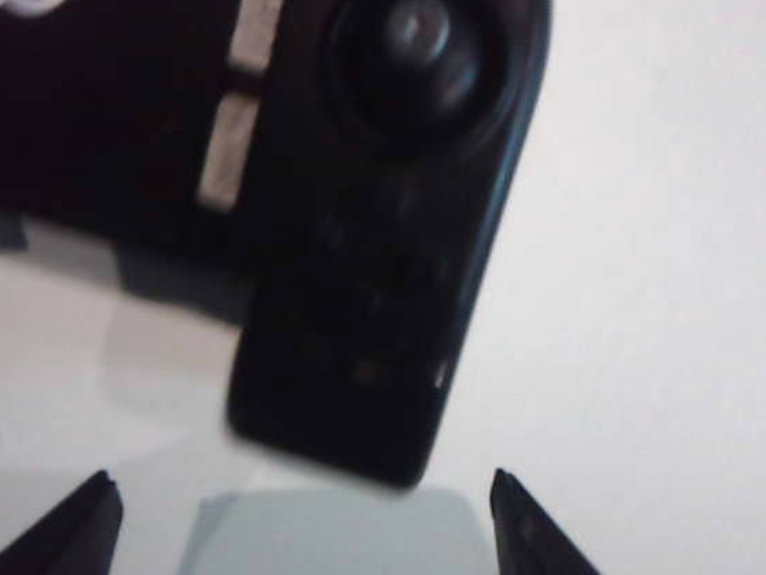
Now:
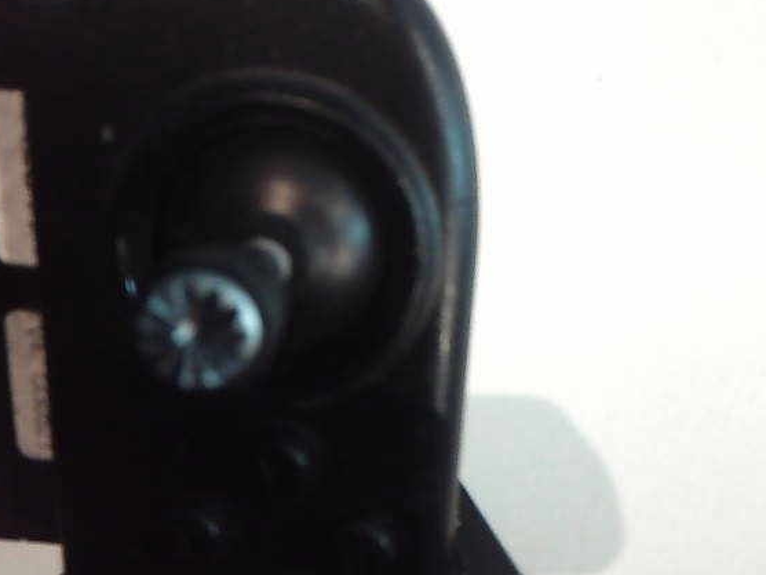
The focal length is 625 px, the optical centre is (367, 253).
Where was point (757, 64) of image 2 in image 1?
[760, 75]
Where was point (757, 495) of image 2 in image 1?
[713, 405]
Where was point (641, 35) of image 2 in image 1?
[687, 41]
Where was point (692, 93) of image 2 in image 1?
[714, 87]
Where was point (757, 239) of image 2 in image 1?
[742, 200]
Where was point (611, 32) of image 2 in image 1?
[667, 35]
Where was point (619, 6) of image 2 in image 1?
[676, 19]
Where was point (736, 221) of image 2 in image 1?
[730, 184]
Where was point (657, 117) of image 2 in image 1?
[689, 100]
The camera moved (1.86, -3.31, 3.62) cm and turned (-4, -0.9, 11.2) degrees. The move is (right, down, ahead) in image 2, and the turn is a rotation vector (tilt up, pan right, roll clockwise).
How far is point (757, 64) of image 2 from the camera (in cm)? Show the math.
Match in image 1: (760, 75)
Lens distortion: small
Corrected for the turn = (760, 75) rotated by (4, 0.9, -11.2) degrees = (737, -52)
Disparity in y = -52 − 64 = -116 px
Pixels from centre = -52 − 253 = -305 px
Depth = (focal length × move down − pixels from centre × move ahead) / disparity = (625 × (-3.31) − (-305) × 3.62) / (-116) = (-2068.75 − (-1104.1)) / (-116) = -964.65 / (-116) = 8.3 cm
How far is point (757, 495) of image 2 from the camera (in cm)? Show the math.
Match in image 1: (713, 405)
Lens distortion: small
Corrected for the turn = (713, 405) rotated by (4, 0.9, -11.2) degrees = (741, 290)
Disparity in y = 290 − 495 = -205 px
Pixels from centre = 290 − 253 = 37 px
Depth = (focal length × move down − pixels from centre × move ahead) / disparity = (625 × (-3.31) − 37 × 3.62) / (-205) = (-2068.75 − 133.94) / (-205) = -2202.69 / (-205) = 10.7 cm
